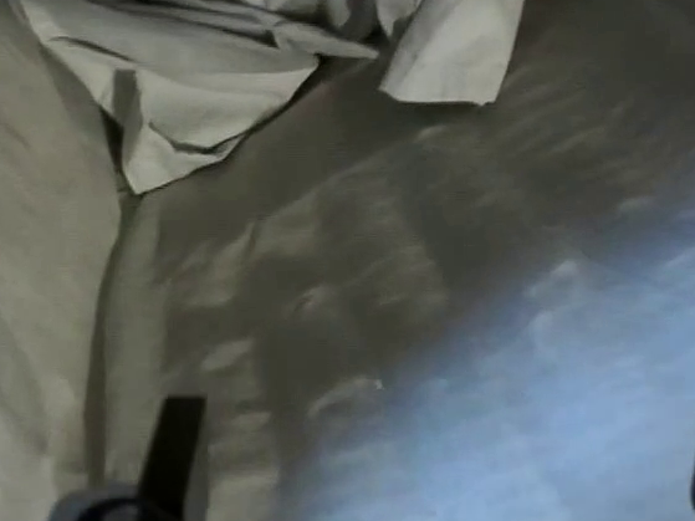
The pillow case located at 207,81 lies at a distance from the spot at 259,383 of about 19.8 centimetres.
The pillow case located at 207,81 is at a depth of 50.0 centimetres.
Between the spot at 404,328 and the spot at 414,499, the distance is 7.7 centimetres.
